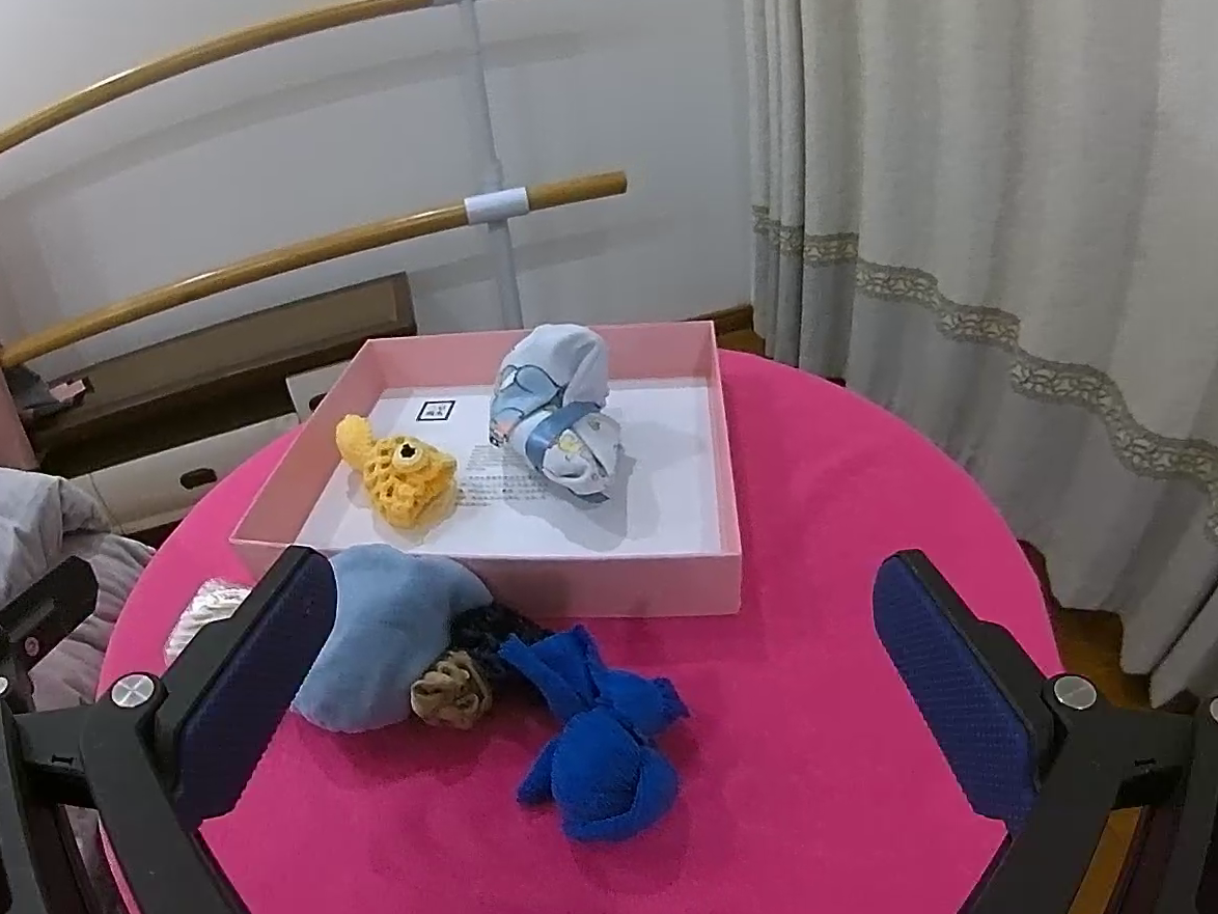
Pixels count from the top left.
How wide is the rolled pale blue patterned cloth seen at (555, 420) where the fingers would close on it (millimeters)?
74 mm wide.
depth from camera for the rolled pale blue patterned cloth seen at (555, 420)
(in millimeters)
383 mm from the camera.
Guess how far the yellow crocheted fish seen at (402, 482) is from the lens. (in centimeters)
The depth is 38.3 cm.
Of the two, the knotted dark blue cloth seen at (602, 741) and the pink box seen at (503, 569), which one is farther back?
the pink box
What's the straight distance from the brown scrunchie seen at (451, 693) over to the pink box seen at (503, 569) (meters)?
My estimate is 0.069 m.
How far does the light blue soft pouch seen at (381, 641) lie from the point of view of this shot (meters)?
0.246 m from the camera.
